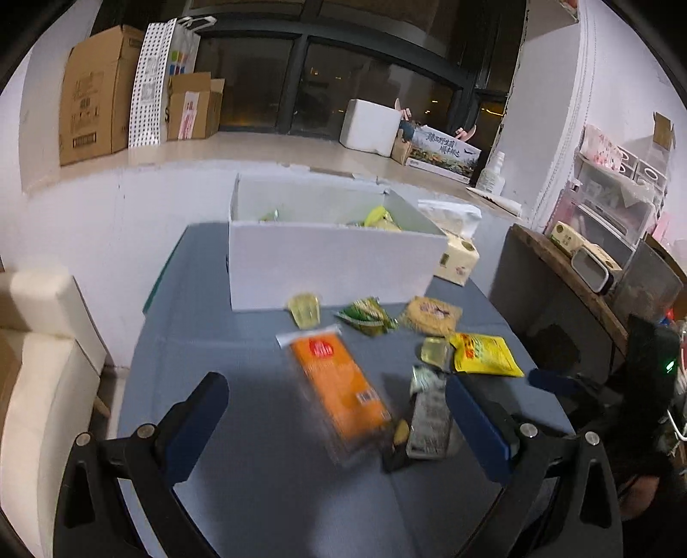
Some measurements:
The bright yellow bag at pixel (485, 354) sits thirty-two centimetres from the camera.
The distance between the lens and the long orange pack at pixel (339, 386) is twenty-five centimetres.
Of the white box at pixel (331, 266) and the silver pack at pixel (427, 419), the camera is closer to the silver pack.
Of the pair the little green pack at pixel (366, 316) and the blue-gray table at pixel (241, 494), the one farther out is the little green pack.
